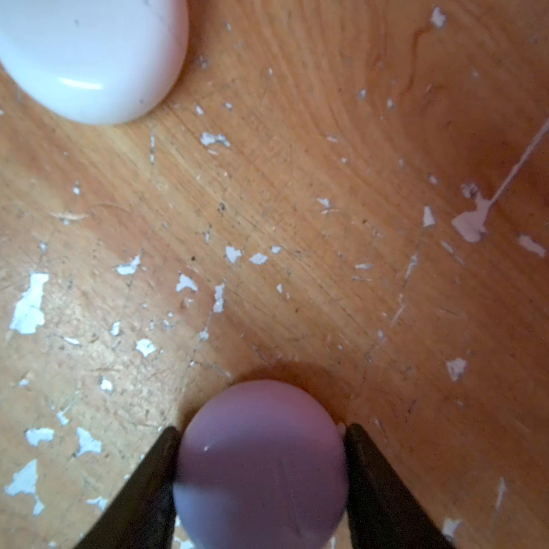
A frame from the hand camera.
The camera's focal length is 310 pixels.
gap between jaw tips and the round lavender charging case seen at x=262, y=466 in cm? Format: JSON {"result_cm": 1.4}
